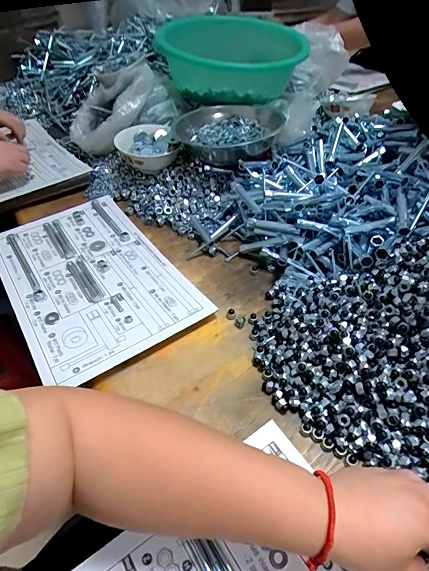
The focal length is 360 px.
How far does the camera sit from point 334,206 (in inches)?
22.20

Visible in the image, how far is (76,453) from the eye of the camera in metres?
0.26

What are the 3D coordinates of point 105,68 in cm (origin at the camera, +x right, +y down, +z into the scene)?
(-27.0, -53.9, 90.1)

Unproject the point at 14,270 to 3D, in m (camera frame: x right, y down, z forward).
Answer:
(-0.327, -0.024, 0.595)

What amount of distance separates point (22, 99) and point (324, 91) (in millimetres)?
884

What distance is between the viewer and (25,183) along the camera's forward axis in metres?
0.77

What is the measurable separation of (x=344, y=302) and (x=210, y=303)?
0.18 m

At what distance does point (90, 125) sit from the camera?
0.92 metres

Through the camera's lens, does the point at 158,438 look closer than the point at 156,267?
Yes

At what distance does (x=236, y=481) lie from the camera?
0.28 m

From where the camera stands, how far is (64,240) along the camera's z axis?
64.7 cm

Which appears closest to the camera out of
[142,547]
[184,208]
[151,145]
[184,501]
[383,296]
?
[184,501]

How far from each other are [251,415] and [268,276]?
238 millimetres

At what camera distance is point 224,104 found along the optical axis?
2.582ft

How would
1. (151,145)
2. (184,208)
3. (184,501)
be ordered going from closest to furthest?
(184,501) < (184,208) < (151,145)

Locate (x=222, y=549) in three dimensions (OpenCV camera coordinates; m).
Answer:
(0.007, 0.242, 0.333)

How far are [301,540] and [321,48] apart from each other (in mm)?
1070

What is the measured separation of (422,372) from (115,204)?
1.958ft

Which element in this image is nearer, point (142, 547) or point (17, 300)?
point (142, 547)

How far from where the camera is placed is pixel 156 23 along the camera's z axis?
3.287ft

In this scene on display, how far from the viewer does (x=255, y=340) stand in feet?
1.62

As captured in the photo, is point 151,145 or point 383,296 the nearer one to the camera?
point 383,296

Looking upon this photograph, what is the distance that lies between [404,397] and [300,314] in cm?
15.5
